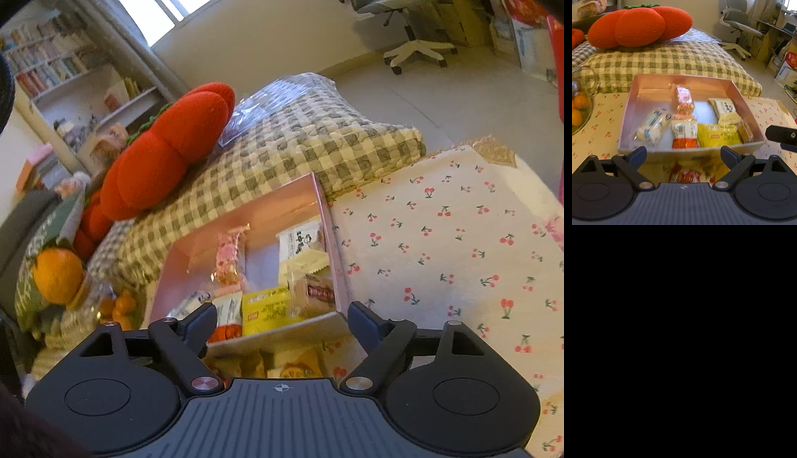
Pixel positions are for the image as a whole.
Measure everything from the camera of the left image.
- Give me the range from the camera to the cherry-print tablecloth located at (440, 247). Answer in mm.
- It's about 213 mm away.
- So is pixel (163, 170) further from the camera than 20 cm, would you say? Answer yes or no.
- yes
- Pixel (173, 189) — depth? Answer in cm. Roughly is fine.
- It's about 43 cm away.
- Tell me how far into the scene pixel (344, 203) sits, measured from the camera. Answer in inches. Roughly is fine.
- Maybe 13 in.
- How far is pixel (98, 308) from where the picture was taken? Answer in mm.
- It's roughly 364 mm from the lens.
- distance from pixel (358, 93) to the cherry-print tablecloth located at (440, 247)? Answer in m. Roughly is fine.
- Roughly 1.49 m in a straight line.
